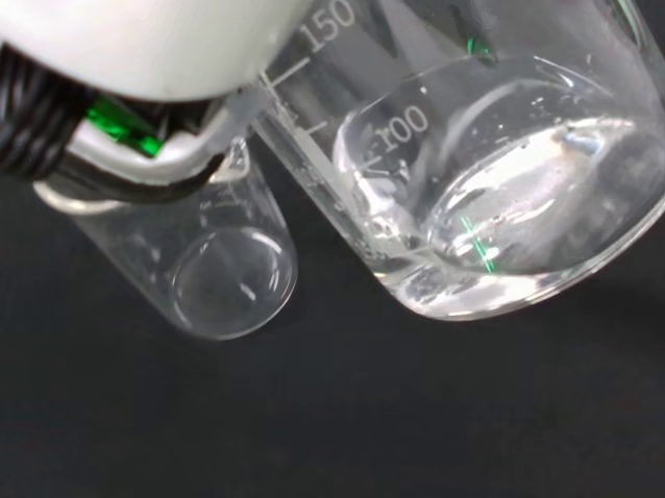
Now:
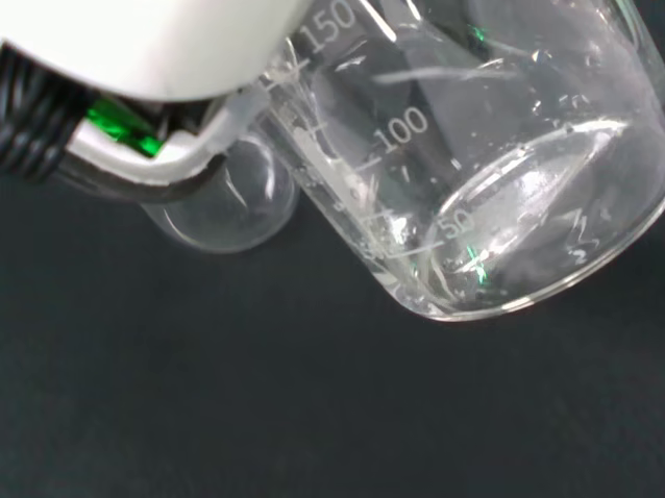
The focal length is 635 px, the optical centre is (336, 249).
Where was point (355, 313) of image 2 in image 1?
[354, 385]
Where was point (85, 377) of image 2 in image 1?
[105, 474]
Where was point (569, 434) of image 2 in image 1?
[575, 484]
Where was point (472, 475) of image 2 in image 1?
out of view
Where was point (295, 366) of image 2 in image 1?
[299, 443]
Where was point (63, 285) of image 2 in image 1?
[85, 390]
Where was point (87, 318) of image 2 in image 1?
[106, 418]
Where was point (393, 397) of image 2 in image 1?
[395, 464]
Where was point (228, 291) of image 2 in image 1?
[234, 378]
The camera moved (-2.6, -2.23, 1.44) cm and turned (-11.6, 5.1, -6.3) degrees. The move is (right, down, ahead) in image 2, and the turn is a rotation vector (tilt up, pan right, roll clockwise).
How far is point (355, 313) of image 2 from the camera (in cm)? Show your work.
In image 1: (354, 385)
Lens distortion: small
Without the rotation = (354, 385) rotated by (11.6, -5.1, 6.3) degrees = (290, 253)
Shift in x = 290 - 355 = -65 px
Pixels from centre = 290 - 336 = -46 px
Depth = (focal length × move right - pixels from centre × move ahead) / shift = (635 × (-2.6) - (-46) × 1.44) / (-65) = (-1651 - (-66.24)) / (-65) = -1584.76 / (-65) = 24.4 cm
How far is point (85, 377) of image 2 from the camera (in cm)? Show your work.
In image 1: (105, 474)
Lens distortion: small
Without the rotation = (105, 474) rotated by (11.6, -5.1, 6.3) degrees = (35, 314)
Shift in y = 314 - 377 = -63 px
Pixels from centre = 314 - 249 = 65 px
Depth = (focal length × move down - pixels from centre × move ahead) / shift = (635 × (-2.23) - 65 × 1.44) / (-63) = (-1416.05 - 93.6) / (-63) = -1509.65 / (-63) = 24.0 cm
